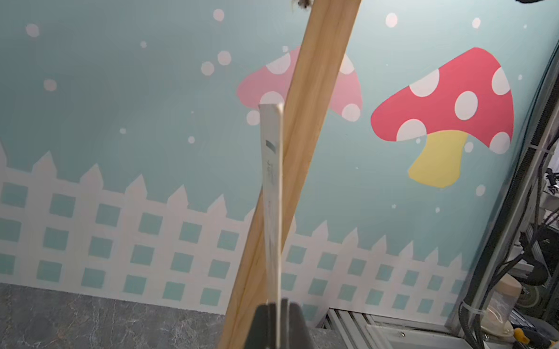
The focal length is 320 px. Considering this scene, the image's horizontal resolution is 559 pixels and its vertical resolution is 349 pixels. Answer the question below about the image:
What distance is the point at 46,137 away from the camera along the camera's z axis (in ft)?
1.366

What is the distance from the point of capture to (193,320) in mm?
466

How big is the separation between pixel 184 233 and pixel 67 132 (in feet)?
0.695

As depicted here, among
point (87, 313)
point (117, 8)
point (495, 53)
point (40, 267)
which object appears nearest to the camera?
point (117, 8)

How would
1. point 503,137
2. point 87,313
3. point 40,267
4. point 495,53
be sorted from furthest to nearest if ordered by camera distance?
point 503,137 → point 495,53 → point 40,267 → point 87,313

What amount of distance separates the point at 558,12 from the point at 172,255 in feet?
2.437

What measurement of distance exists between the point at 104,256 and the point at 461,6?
2.161 ft

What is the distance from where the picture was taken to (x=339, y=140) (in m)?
0.508

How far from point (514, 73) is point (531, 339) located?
0.544 meters

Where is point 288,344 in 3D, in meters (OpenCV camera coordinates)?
(0.002, 0.037, 0.079)

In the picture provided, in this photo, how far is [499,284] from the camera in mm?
682

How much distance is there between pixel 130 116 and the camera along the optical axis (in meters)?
0.430

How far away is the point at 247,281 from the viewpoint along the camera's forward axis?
0.747 ft

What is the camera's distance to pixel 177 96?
17.15 inches

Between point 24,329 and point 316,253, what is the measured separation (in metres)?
0.401

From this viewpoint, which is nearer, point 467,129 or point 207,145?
point 207,145

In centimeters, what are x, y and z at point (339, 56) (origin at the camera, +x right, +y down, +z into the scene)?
(3.5, -6.5, 17.9)

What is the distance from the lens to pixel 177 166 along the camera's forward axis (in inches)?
18.30

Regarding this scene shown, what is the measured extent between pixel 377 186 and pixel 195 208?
0.999 ft

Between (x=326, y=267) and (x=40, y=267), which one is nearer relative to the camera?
(x=40, y=267)

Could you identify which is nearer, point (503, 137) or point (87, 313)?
point (87, 313)

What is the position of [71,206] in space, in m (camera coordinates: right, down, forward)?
(-0.295, 0.041, 0.450)

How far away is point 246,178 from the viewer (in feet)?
1.618
